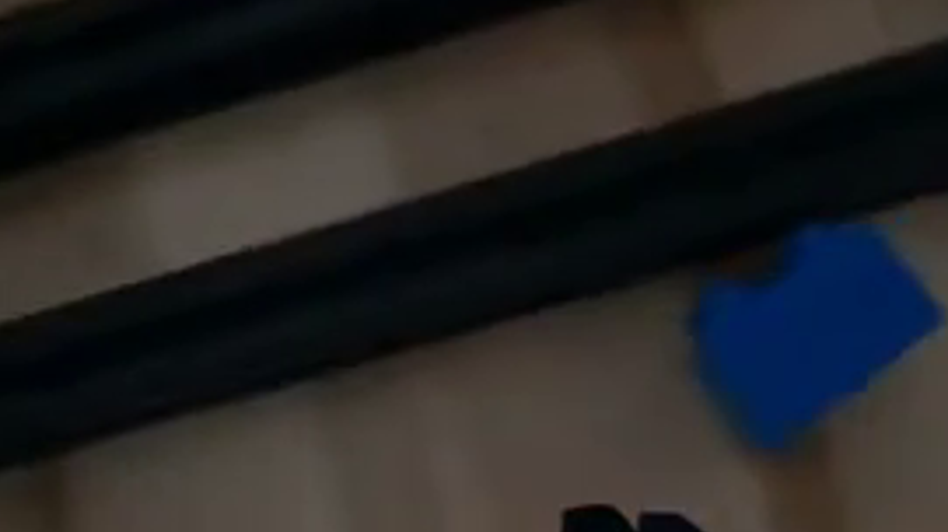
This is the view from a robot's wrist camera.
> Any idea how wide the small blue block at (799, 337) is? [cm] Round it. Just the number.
2
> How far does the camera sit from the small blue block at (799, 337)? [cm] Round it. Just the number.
18
